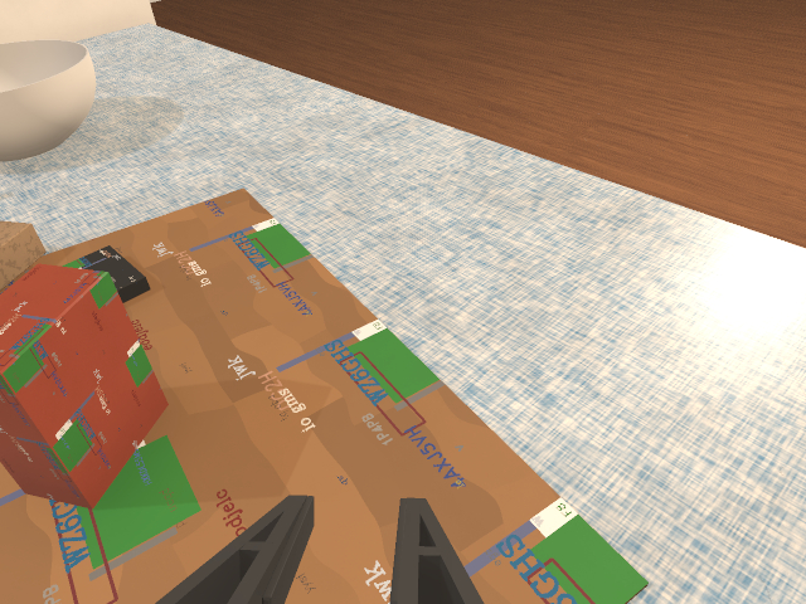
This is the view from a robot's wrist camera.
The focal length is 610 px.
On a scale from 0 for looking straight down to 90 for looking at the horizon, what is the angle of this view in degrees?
About 51°.
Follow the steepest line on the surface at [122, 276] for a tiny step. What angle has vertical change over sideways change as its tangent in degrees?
About 0°.
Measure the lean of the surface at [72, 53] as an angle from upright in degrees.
About 4°.
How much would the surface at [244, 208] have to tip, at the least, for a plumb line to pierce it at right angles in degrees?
About 0°.
